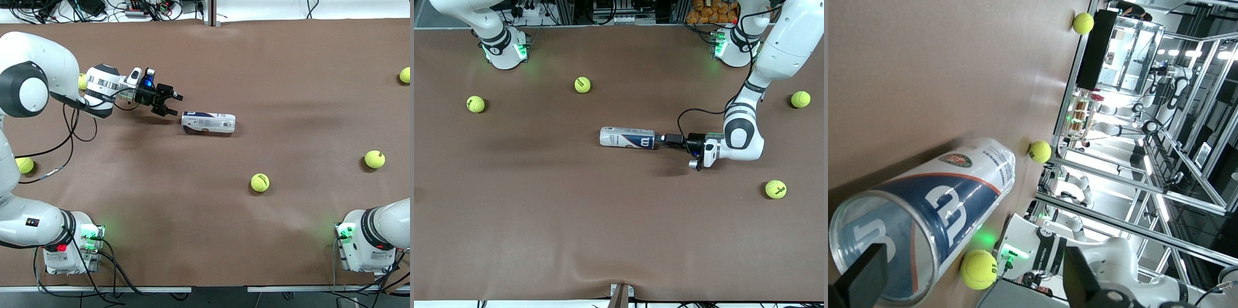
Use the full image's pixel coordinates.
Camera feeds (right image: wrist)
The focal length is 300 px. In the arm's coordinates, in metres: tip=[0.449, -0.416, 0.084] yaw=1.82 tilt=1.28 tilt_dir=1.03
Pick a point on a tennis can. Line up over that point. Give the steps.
Tennis can: pixel (927, 224)
Going straight down, the gripper lands at: (848, 210)
Error right in the image ≈ 0.011 m
Error up in the image ≈ -0.002 m
Image right, in the arm's axes = (cos(yaw), sin(yaw)) = (cos(1.82), sin(1.82)) = (-0.247, 0.969)
Image up, in the arm's axes = (-sin(yaw), cos(yaw)) = (-0.969, -0.247)
Move = error right · image right + error up · image up = 0.011 · (-0.247, 0.969) + (-0.002) · (-0.969, -0.247) = (-0.001, 0.011) m
New position = tip + move = (0.449, -0.416) + (-0.001, 0.011) = (0.448, -0.405) m
Length of the move = √((-0.001)² + 0.011²) = 0.011 m
Lined up to begin with (within 0.02 m)? 0.011 < 0.02, so yes
